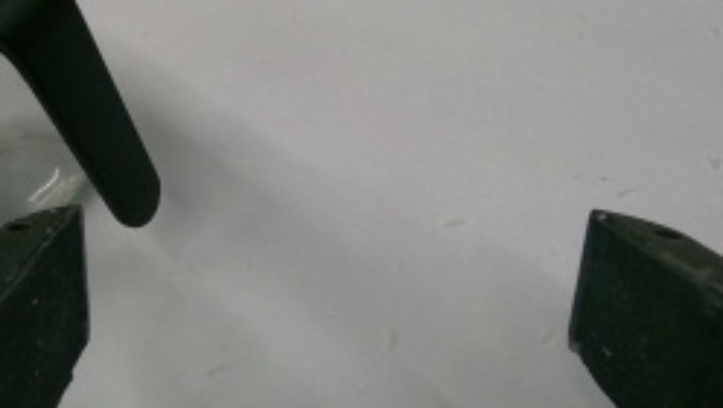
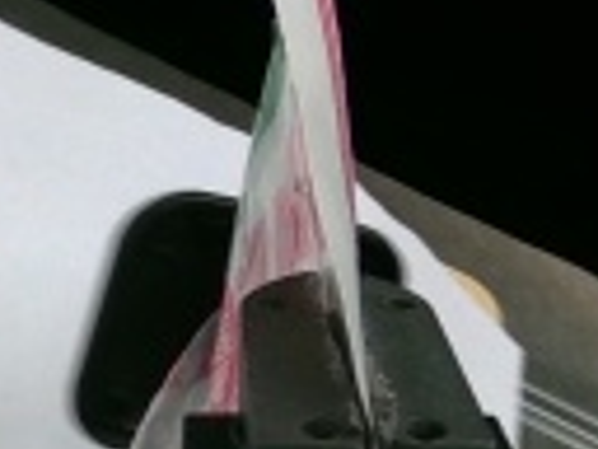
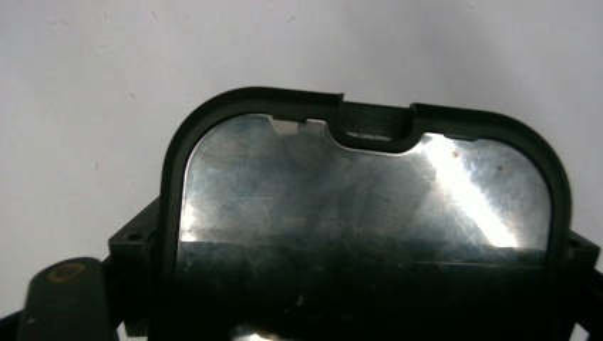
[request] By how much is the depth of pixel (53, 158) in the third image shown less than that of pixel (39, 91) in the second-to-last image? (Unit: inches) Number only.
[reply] 14.0
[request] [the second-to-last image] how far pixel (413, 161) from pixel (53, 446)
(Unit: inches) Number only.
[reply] 45.1
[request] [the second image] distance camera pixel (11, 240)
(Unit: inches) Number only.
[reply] 16.5
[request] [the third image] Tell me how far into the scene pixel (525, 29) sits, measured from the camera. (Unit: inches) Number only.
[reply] 5.5
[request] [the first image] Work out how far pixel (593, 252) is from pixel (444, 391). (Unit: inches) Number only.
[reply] 2.0
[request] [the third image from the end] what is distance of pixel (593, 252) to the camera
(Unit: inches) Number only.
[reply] 3.9
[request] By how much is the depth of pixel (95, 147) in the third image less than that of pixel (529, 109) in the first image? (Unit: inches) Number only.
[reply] 1.8
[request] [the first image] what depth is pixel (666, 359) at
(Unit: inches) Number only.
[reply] 3.3
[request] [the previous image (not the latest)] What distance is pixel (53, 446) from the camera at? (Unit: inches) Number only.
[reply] 13.9
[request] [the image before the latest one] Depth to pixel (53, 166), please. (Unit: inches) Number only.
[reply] 18.3
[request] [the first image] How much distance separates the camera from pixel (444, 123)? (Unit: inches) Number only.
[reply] 7.4
